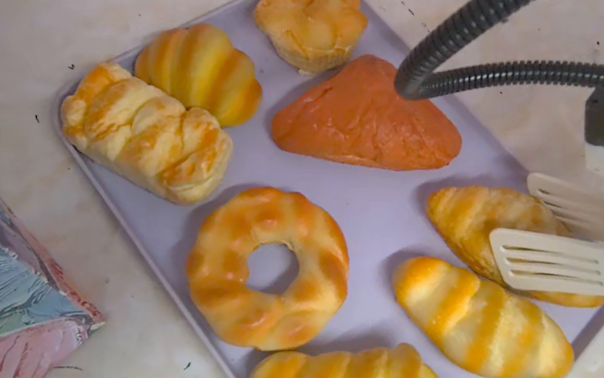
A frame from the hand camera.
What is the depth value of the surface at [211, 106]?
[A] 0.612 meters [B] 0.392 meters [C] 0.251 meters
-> B
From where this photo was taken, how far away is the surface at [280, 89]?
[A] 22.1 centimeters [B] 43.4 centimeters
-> B
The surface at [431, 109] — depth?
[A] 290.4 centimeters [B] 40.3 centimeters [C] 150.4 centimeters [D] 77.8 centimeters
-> B
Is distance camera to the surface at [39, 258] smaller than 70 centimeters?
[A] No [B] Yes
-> B
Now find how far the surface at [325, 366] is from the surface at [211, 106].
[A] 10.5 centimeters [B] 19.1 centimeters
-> B
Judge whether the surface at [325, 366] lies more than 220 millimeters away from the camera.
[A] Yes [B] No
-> A
